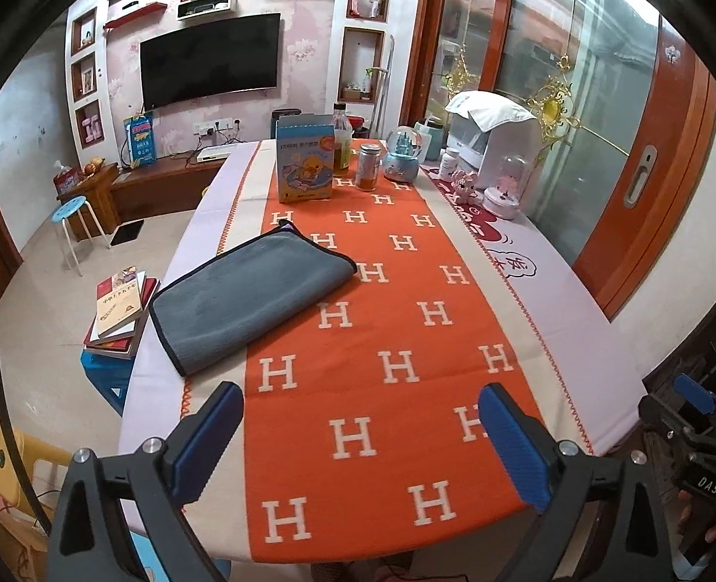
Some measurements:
closest to cam between the spot at (311,269) and the spot at (294,110)?
I'd say the spot at (311,269).

For this image, is the camera closer to the spot at (536,339) or not, when compared with the spot at (568,410)?
Nope

Check whether the spot at (193,237) lies at a greater depth than the spot at (340,363).
Yep

Work out how far the spot at (452,139) is from the camera's viewpoint. Measure in centimetres.
The depth is 82.9cm.

